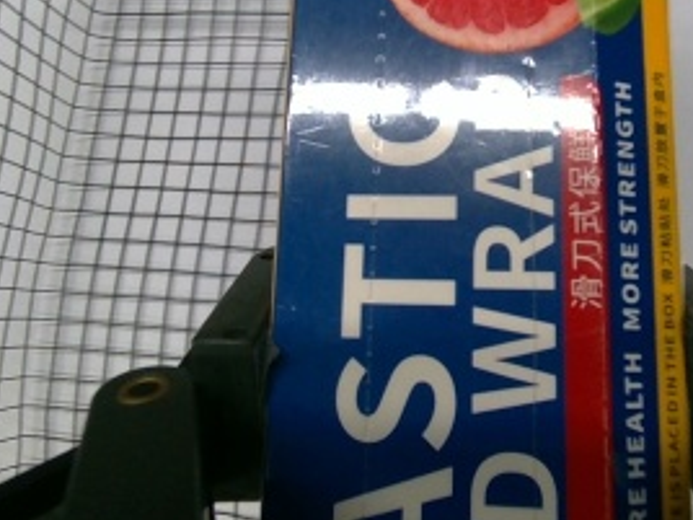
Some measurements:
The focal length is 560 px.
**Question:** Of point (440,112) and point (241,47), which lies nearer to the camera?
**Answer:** Point (440,112).

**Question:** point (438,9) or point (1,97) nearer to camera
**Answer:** Point (438,9).

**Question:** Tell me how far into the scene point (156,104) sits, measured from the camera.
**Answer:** 0.287 meters.

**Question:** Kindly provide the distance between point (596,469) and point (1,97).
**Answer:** 0.336 meters.

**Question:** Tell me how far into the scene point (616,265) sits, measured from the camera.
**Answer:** 0.070 meters.

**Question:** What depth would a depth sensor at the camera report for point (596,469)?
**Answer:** 0.068 meters.

